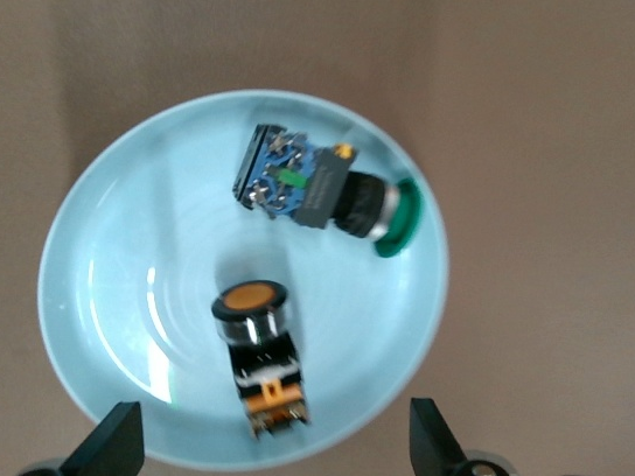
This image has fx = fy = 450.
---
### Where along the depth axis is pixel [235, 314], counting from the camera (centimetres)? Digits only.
19.5

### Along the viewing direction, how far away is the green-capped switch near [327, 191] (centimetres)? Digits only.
18.3

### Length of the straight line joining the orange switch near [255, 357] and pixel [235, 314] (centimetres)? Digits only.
2.3

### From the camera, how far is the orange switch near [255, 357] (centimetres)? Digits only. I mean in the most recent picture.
20.1

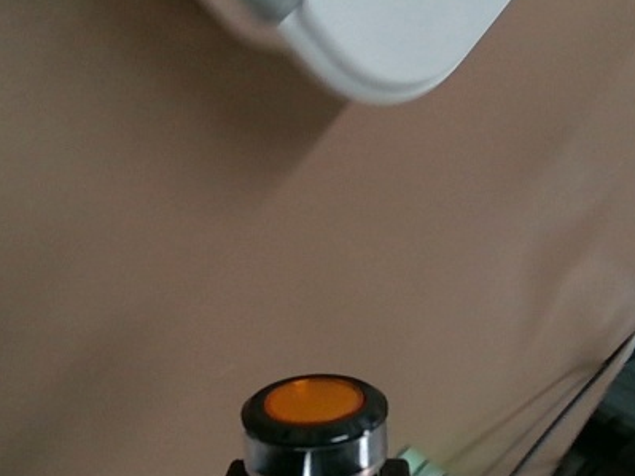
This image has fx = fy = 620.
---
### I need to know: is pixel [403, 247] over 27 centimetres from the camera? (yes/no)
yes

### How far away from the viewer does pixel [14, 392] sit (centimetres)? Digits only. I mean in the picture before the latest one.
20.6

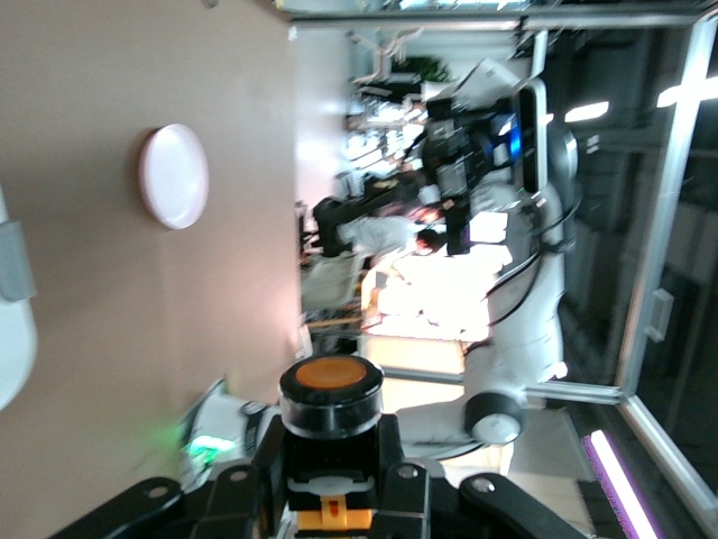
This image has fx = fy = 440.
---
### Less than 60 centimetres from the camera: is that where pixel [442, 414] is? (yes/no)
no

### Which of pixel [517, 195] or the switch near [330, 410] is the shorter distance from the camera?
switch near [330, 410]

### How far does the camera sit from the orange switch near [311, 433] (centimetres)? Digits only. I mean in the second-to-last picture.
13.9

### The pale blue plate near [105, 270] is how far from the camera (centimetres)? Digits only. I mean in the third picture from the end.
19.8

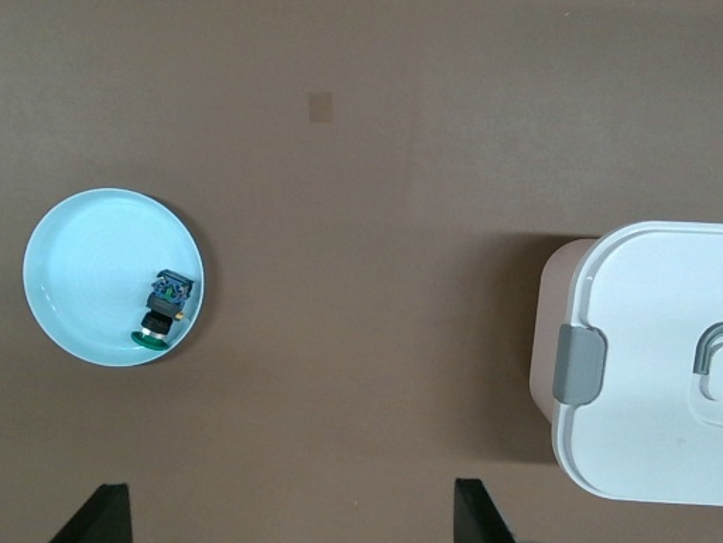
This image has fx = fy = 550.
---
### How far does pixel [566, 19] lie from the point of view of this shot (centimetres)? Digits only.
56.6

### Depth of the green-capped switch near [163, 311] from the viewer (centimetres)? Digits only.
53.9

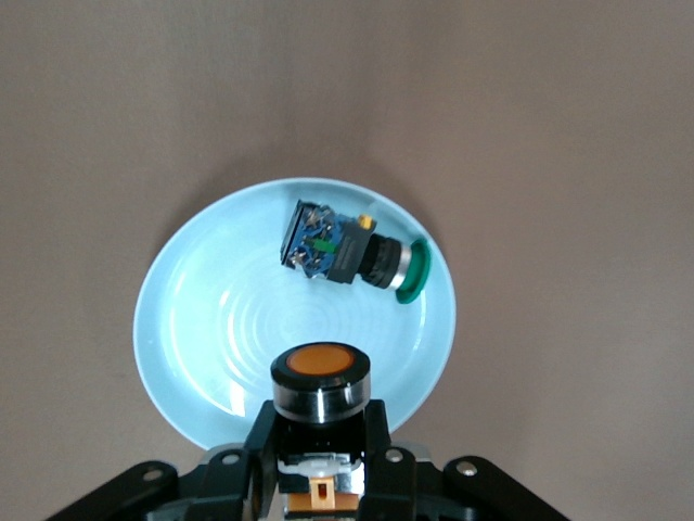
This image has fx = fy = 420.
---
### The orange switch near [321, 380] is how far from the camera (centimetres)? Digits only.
13.9

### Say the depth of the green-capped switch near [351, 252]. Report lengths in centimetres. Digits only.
21.6

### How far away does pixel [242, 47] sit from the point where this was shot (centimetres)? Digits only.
20.7

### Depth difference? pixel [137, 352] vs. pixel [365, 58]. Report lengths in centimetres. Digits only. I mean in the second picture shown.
14.0

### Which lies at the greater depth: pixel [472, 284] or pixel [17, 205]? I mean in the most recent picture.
pixel [472, 284]

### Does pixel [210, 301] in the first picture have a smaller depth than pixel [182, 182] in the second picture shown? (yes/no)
yes

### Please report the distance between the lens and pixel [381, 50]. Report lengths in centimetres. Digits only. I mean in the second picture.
28.3

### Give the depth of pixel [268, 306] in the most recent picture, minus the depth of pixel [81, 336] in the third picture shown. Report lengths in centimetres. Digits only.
-36.8

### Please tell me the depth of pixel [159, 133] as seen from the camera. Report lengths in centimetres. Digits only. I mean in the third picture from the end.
74.3

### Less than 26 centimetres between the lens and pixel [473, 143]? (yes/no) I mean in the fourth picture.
no

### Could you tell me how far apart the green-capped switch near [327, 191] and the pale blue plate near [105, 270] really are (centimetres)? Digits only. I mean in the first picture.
10.4

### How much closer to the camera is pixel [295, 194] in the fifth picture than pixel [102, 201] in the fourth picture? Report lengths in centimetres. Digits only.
32.2

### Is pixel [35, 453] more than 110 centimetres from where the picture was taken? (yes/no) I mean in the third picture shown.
no

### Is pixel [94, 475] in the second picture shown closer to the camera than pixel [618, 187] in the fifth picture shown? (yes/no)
no

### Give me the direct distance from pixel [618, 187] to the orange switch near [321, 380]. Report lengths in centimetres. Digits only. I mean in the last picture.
25.0

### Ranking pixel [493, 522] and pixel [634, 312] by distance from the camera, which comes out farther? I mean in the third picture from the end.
pixel [634, 312]

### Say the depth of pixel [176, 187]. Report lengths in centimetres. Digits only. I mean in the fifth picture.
22.1

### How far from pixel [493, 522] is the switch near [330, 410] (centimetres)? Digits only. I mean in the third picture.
5.7

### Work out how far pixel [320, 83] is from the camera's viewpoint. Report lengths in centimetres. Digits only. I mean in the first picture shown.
20.4

